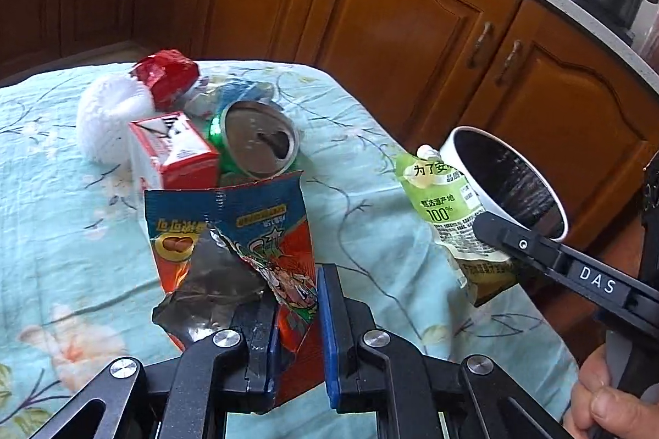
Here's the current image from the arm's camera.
| deeper of the red packet at column 170, row 74 and the green can | The red packet |
| width of the green can in scene | 0.056 metres |
